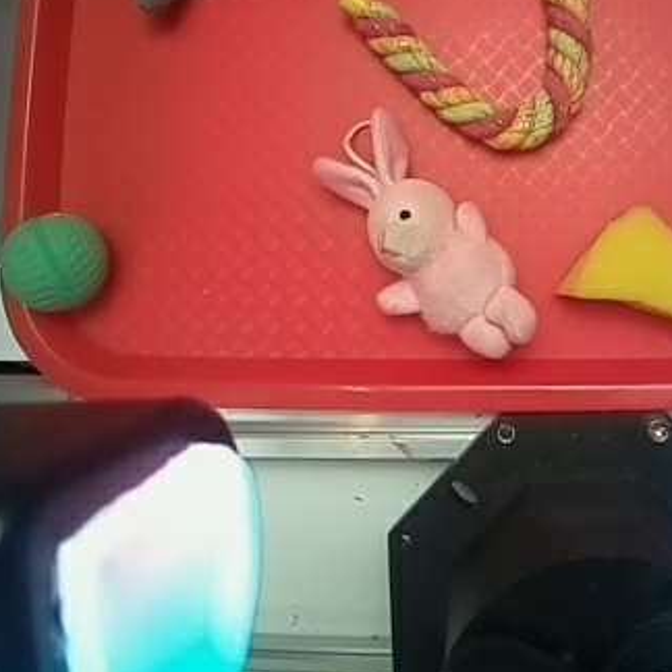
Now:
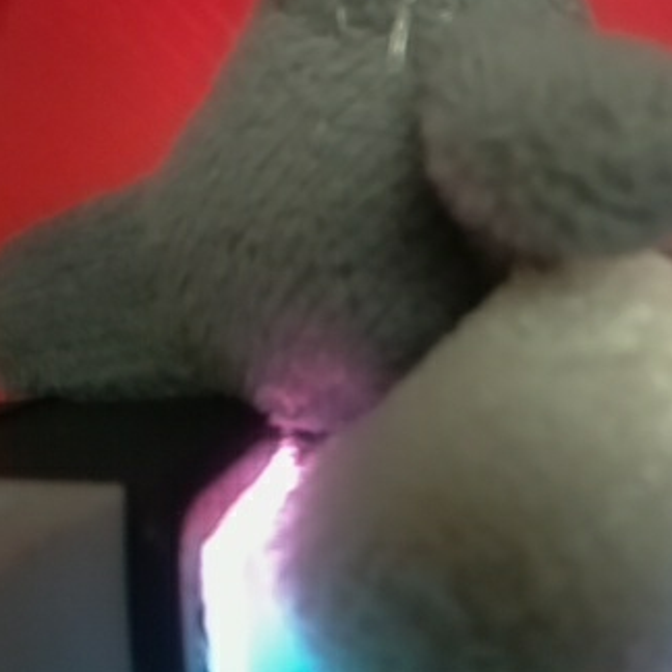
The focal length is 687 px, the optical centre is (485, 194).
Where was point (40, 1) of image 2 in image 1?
out of view
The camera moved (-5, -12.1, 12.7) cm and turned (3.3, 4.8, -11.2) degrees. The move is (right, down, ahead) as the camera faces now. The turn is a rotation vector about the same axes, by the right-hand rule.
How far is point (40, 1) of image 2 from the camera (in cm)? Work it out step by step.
Same point in image 1: out of view, so can't triangulate
Depth ≈ 19.1 cm
